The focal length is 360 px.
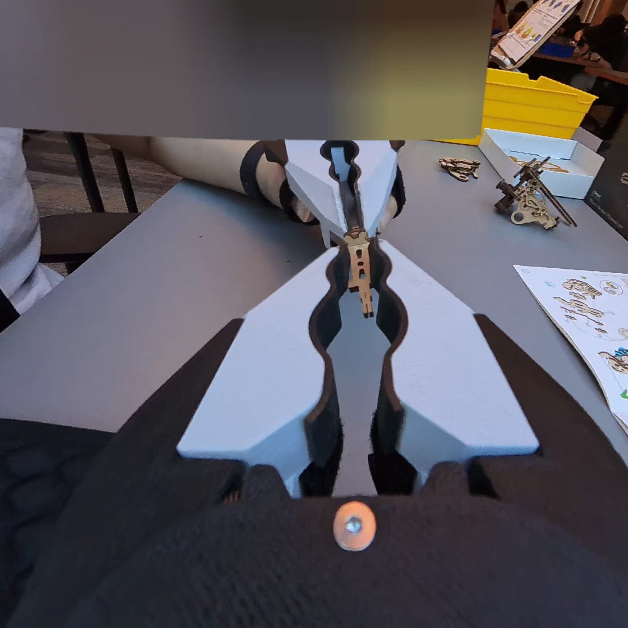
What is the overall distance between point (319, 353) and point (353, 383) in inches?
5.28

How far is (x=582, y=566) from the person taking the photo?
4.6cm

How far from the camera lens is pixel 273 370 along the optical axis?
8.3cm

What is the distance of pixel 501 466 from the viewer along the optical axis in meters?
0.061

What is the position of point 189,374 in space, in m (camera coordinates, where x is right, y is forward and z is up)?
(-0.026, 0.085, -0.012)

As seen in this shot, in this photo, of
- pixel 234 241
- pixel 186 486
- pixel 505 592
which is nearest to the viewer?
pixel 505 592

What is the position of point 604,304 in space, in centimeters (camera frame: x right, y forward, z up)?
(24.5, 27.6, 0.9)

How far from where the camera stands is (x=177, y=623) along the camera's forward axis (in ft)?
0.160

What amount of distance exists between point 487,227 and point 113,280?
34.9cm

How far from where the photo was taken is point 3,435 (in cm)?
17.2

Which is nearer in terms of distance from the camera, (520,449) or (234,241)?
(520,449)

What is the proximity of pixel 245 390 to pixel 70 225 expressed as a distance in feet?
1.809

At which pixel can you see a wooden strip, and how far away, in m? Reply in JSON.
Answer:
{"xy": [361, 274], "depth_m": 0.147}

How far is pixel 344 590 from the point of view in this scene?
0.048 metres

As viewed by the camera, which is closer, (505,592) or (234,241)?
(505,592)

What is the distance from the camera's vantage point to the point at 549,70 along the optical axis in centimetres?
332.5

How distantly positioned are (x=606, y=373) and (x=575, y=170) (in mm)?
477

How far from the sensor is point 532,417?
0.067 metres
